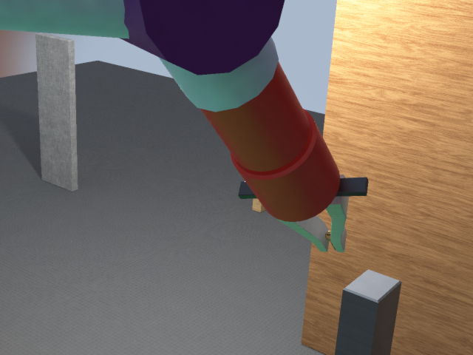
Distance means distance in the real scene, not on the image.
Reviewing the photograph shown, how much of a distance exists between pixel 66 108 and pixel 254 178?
316.9 cm

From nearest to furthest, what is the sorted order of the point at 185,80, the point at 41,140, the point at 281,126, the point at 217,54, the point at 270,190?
1. the point at 217,54
2. the point at 185,80
3. the point at 281,126
4. the point at 270,190
5. the point at 41,140

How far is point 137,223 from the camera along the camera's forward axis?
130.86 inches

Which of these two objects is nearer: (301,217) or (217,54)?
(217,54)

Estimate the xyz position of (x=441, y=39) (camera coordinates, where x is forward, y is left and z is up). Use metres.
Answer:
(1.908, -0.550, 0.370)

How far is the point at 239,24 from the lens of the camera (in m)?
0.335

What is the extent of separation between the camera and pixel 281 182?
45.4 cm

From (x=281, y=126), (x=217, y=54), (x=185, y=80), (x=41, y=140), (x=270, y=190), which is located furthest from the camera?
(x=41, y=140)

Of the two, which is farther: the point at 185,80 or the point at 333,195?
the point at 333,195

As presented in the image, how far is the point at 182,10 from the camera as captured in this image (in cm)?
31.8

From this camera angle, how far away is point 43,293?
2698 mm

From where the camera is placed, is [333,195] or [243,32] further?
[333,195]

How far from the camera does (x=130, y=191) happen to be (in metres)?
3.689

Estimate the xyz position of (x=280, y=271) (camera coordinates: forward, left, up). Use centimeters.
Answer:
(296.4, -18.3, -39.3)

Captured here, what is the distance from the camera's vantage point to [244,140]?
0.422 metres

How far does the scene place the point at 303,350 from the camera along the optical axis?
2.447 m

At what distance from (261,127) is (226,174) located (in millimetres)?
3577

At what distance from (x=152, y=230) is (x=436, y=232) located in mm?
1545

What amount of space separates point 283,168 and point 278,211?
0.049 meters

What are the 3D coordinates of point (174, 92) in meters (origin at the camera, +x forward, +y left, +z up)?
(5.656, 0.497, 0.679)

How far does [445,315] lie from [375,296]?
56.1 centimetres

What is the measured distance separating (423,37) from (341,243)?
59.14 inches

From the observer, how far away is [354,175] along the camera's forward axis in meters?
2.177
